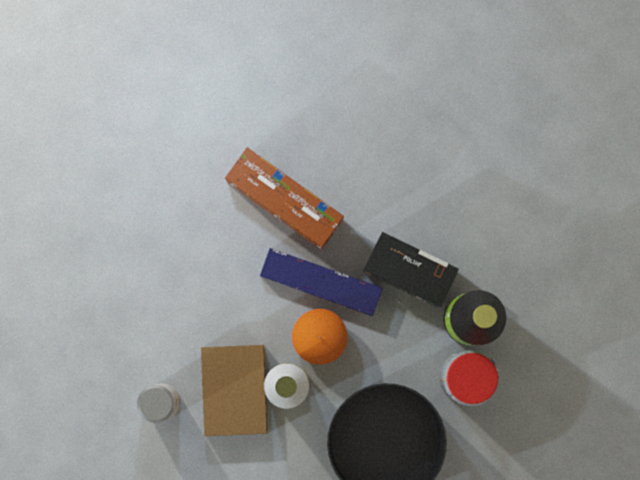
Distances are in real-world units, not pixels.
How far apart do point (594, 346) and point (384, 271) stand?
0.34m

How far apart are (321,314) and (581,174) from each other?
0.44 meters

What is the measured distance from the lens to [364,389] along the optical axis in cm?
298.3

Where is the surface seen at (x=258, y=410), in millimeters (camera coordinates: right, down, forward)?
(-89, 247, 3040)

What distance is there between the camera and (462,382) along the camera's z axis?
293.5cm

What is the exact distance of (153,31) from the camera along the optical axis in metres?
3.10

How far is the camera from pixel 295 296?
308.5cm

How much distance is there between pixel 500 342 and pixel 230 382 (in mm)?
400

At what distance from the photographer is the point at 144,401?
2943 mm

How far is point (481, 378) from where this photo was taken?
9.629 ft

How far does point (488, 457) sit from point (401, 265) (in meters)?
0.32

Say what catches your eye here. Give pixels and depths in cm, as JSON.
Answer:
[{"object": "jar", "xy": [469, 377], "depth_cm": 293.5}, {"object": "can", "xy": [158, 403], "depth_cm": 294.3}]

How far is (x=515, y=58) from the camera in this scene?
3.10m

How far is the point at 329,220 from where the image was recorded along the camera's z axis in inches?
117.97

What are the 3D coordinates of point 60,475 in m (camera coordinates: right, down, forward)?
(-0.379, 0.344, 3.071)
